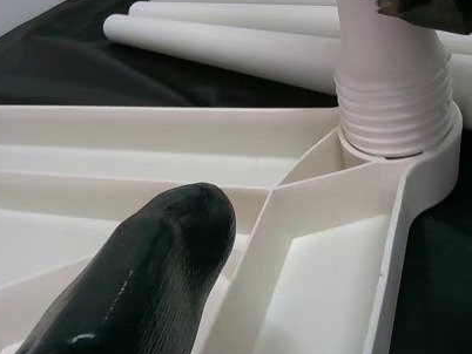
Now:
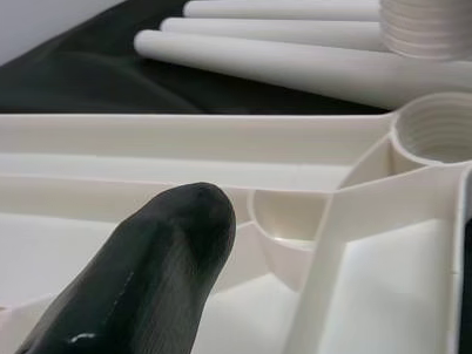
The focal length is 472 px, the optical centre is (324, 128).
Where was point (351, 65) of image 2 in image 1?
[307, 53]
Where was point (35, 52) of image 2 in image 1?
[8, 37]
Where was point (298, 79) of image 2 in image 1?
[258, 66]
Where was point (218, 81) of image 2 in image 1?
[185, 67]
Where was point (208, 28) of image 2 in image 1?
[175, 14]
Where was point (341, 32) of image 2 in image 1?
[302, 18]
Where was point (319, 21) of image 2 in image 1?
[283, 7]
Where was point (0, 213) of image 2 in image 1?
out of view
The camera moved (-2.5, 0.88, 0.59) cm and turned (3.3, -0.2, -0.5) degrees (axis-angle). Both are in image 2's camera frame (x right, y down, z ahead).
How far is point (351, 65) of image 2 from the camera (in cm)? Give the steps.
Match in image 1: (307, 53)
Lens distortion: small
With the camera's turn undone = (307, 53) rotated by (-3.3, 0.2, 0.5) degrees = (309, 81)
Parallax in x = 309 - 351 = -42 px
Pixels from centre = 309 - 324 = -15 px
Depth = (focal length * move right - pixels from centre * move ahead) / parallax = (472 * (-2.5) - (-15) * 0.59) / (-42) = (-1180 - (-8.85)) / (-42) = -1171.15 / (-42) = 27.9 cm
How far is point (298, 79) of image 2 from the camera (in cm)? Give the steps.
Match in image 1: (258, 66)
Lens distortion: small
With the camera's turn undone = (258, 66) rotated by (-3.3, 0.2, 0.5) degrees = (260, 93)
Parallax in x = 260 - 298 = -38 px
Pixels from centre = 260 - 324 = -64 px
Depth = (focal length * move right - pixels from centre * move ahead) / parallax = (472 * (-2.5) - (-64) * 0.59) / (-38) = (-1180 - (-37.76)) / (-38) = -1142.24 / (-38) = 30.1 cm
